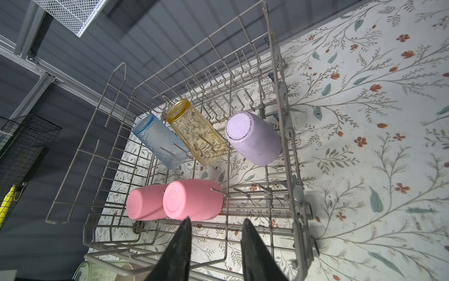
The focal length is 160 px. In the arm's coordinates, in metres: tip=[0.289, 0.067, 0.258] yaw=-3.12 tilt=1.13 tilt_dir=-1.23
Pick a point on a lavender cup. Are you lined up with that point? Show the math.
Lavender cup: at (251, 136)
Spot straight below the gripper: (297, 241)
Error right in the picture ≈ -0.008 m
Error up in the picture ≈ 0.122 m
Picture right, in the arm's axes = (cos(yaw), sin(yaw)) = (cos(-3.12), sin(-3.12)) = (-1.000, -0.022)
Picture up, in the arm's axes = (-sin(yaw), cos(yaw)) = (0.022, -1.000)
Move = error right × picture right + error up × picture up = -0.008 × (-1.000, -0.022) + 0.122 × (0.022, -1.000) = (0.011, -0.122) m
New position = tip + move = (0.289, 0.067) + (0.011, -0.122) = (0.300, -0.055) m
Length of the move = √(0.011² + (-0.122)²) = 0.122 m
Lined up (within 0.02 m)? 0.122 ≥ 0.02, so no
